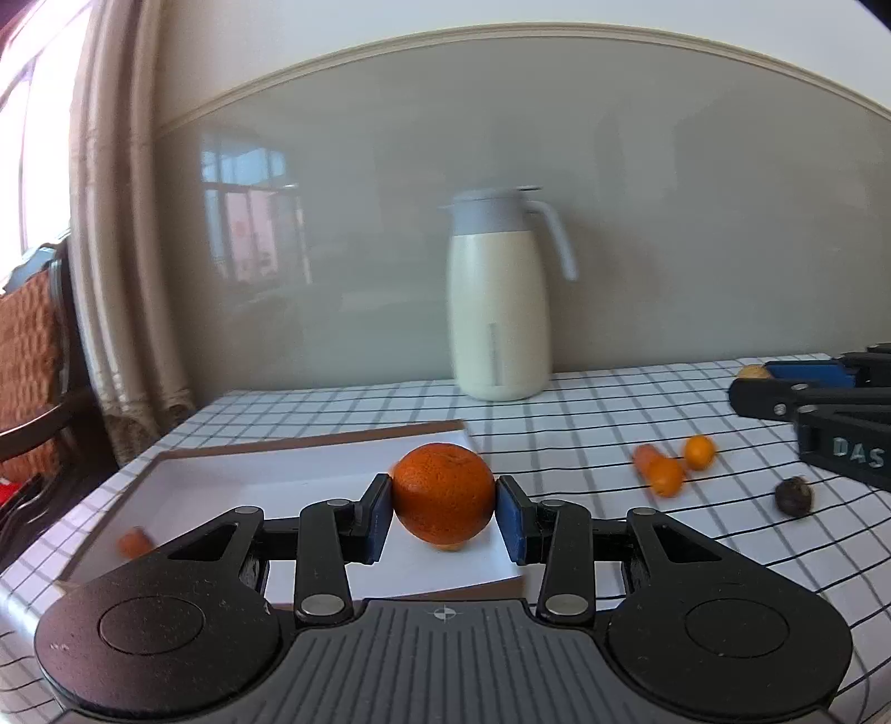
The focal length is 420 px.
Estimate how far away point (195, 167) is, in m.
0.594
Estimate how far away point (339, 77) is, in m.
0.526
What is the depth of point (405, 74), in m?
0.517
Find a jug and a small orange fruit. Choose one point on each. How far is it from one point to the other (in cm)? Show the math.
Jug: pixel (499, 330), depth ~ 50.8 cm
Small orange fruit: pixel (700, 451), depth ~ 32.8 cm
Offset across the image ~ 21.1 cm
Depth offset = 50.8 - 32.8 = 18.0 cm
Total distance = sqrt(offset across the image**2 + depth offset**2) = sqrt(21.1**2 + 18.0**2) = 27.7 cm
